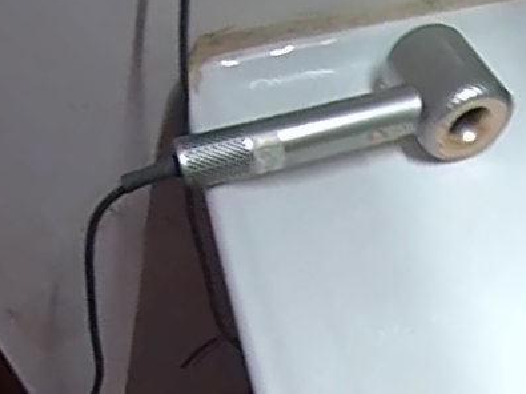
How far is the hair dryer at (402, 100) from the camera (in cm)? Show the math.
Opposite edges: (191, 185), (477, 53)
True span ~ 23.5 cm
Span in the image = sqrt((477 - 191)**2 + (185 - 53)**2) = 315 px
Focal length ~ 770 px
Depth = focal length * true span / span in the image = 770 * 23.5 / 315 = 57.4 cm
